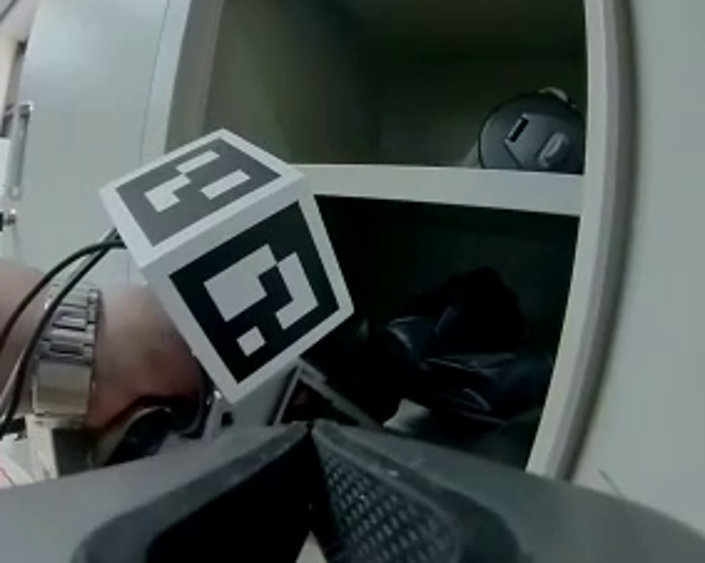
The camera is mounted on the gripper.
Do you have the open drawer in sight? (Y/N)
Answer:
N.
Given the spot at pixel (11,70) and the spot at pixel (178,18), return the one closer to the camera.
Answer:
The spot at pixel (178,18).
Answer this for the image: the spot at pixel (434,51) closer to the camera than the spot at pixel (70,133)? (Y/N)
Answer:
N.
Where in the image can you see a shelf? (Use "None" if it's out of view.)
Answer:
(444,188)
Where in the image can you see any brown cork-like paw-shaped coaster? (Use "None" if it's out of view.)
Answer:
None
